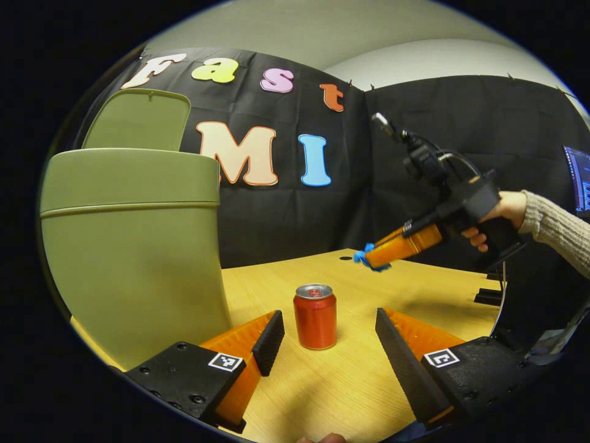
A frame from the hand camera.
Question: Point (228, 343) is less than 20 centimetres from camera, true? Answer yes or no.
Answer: yes

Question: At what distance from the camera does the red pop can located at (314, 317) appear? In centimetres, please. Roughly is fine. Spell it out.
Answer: twenty-one centimetres

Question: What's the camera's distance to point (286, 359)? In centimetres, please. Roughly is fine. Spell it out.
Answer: twenty centimetres

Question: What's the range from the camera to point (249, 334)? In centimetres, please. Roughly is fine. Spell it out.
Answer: ten centimetres

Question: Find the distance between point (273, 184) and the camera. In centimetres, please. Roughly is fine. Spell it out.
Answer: seventy-eight centimetres

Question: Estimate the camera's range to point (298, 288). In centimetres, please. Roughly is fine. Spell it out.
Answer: twenty-four centimetres

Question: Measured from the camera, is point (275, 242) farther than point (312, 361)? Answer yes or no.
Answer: yes

